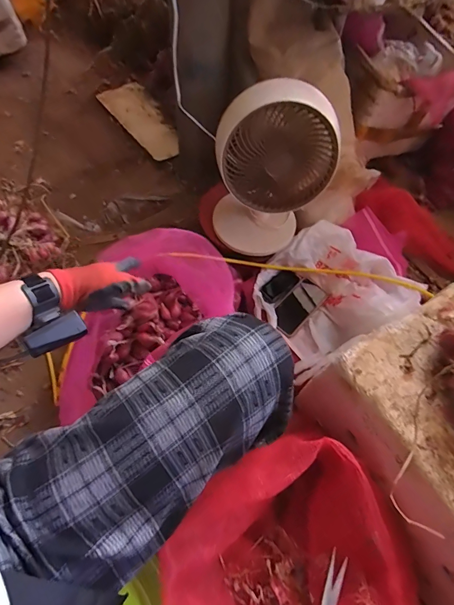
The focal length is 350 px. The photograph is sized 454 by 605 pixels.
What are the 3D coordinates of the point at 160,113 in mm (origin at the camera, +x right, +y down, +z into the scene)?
(-265, -747, 1396)

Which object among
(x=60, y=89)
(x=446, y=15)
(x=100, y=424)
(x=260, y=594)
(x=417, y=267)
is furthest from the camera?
(x=60, y=89)

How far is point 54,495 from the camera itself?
337mm

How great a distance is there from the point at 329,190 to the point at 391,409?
59.0 centimetres

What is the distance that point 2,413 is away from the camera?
0.776m

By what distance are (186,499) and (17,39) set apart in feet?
6.063

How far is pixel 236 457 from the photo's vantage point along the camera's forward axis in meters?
0.436

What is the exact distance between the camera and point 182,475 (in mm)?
372

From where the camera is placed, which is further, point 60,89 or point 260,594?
point 60,89

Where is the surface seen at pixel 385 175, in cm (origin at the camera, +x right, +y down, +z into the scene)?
(58.6, -46.9, 130.4)

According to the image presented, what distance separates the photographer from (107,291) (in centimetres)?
51.8

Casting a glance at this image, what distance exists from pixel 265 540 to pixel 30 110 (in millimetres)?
1628

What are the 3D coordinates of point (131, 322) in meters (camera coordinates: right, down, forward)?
(-0.189, 0.040, 0.696)

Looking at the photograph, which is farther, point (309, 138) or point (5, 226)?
point (5, 226)

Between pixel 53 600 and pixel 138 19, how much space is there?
181.8 cm

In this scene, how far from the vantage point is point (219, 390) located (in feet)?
1.228

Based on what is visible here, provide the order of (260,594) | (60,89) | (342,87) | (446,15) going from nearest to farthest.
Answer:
(260,594)
(342,87)
(446,15)
(60,89)

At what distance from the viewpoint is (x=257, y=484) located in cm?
53.7

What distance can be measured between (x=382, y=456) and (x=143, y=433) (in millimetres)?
419

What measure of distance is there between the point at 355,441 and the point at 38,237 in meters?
0.839

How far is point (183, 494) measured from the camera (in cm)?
38.5

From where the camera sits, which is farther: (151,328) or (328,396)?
(151,328)

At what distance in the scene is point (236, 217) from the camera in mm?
921
